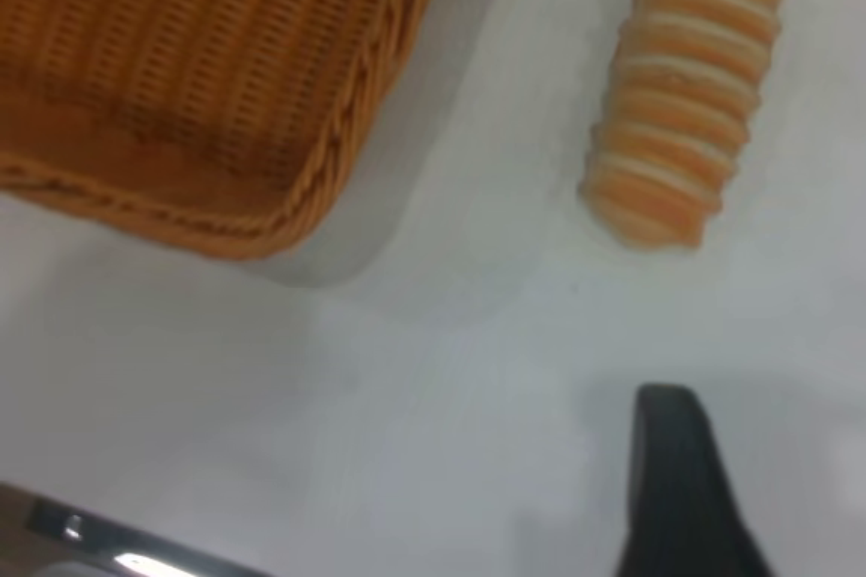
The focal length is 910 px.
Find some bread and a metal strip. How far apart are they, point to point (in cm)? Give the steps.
Bread: pixel (684, 80), depth ~ 37.1 cm
Metal strip: pixel (89, 538), depth ~ 39.1 cm
Gap across the image ~ 31.3 cm
Depth gap = 39.1 - 37.1 = 2.0 cm
Total distance = sqrt(gap across the image**2 + depth gap**2) = sqrt(31.3**2 + 2.0**2) = 31.4 cm
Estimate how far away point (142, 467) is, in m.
0.40
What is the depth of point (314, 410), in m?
0.40
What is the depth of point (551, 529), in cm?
38.0
